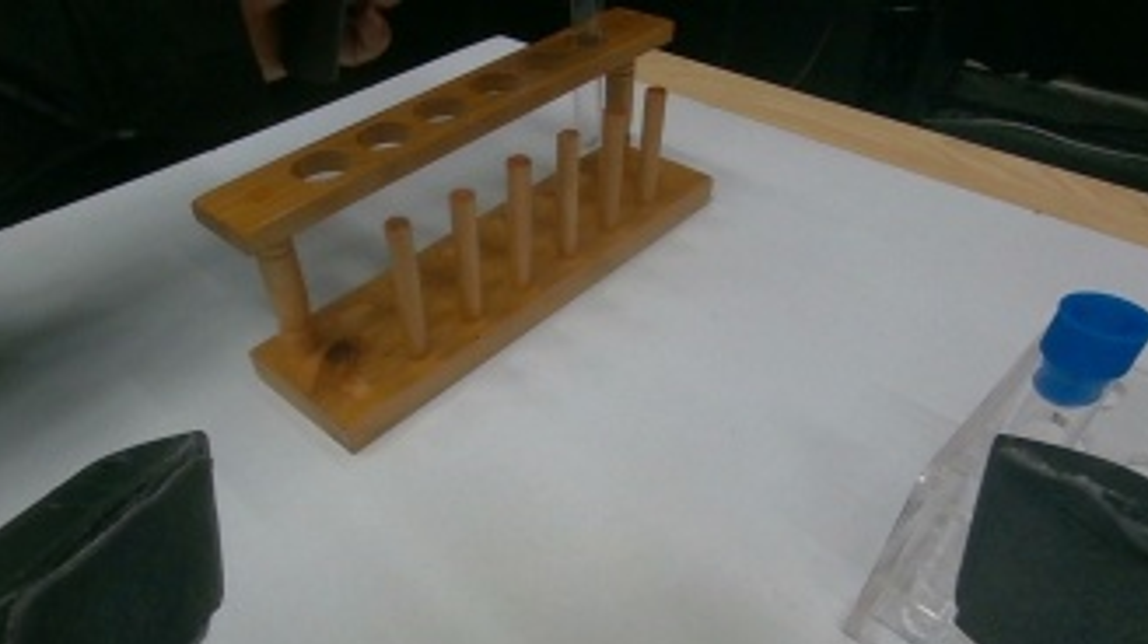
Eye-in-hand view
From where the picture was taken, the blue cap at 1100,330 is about 5.6 inches away.
